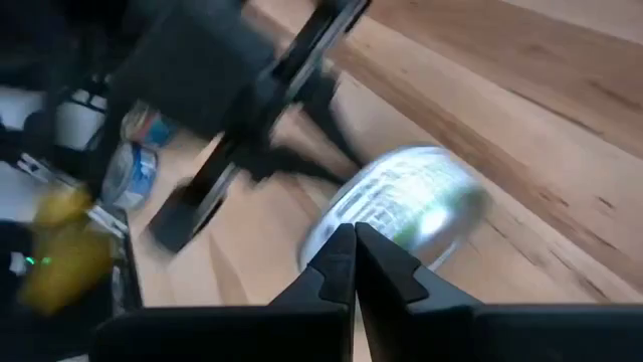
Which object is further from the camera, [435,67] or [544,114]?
[435,67]

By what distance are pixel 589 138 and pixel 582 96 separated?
0.073ft

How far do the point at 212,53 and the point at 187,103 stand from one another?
2.0 centimetres

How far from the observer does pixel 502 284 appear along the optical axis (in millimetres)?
154

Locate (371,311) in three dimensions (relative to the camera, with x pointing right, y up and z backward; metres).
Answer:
(0.011, -0.033, -0.083)

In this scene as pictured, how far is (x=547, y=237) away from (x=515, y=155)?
0.043 meters

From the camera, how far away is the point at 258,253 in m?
0.258

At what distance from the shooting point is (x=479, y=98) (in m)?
0.185

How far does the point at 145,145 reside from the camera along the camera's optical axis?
405mm

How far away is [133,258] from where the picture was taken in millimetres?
382

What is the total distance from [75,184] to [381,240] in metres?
0.489

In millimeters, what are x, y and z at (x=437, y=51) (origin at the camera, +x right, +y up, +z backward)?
(71, 84, -210)

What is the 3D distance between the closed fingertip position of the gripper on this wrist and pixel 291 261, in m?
0.137

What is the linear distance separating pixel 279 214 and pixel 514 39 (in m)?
0.192

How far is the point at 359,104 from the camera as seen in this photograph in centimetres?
23.8

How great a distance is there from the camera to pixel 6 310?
0.525 meters

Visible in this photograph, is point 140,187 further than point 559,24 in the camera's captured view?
Yes

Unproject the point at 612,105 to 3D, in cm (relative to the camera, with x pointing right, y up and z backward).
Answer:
(13.0, 3.5, -14.7)

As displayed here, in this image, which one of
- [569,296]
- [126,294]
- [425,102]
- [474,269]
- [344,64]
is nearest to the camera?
[569,296]

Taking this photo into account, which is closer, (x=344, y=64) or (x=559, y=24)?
(x=559, y=24)

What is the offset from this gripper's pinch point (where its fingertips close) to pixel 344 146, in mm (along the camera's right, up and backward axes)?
(-1, 38, -66)

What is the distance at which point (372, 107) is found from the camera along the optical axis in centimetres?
23.0

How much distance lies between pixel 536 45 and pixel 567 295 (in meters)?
0.128

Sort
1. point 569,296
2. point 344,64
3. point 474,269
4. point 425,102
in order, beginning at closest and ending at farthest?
point 569,296 < point 474,269 < point 425,102 < point 344,64

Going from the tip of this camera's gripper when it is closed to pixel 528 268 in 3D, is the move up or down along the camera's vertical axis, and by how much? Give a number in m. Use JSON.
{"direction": "down", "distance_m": 0.022}

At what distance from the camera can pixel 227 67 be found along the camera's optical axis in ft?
0.380

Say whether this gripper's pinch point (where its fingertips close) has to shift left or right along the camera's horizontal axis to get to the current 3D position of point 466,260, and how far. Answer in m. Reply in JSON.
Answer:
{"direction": "right", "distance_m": 0.061}
